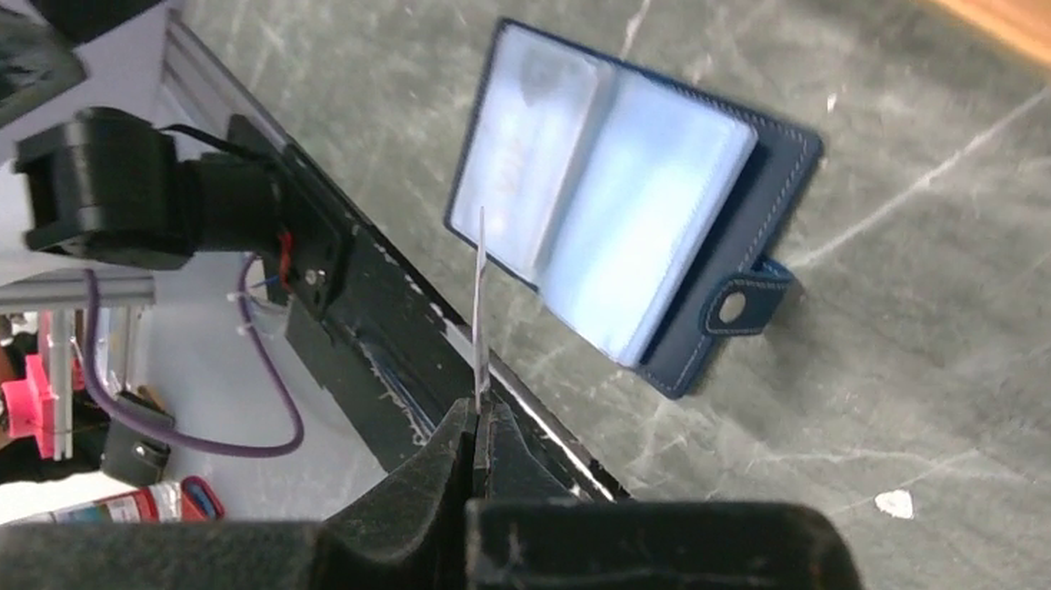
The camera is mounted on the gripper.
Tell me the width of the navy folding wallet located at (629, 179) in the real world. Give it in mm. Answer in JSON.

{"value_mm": 99}

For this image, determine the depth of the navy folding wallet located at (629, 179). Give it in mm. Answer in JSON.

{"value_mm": 232}

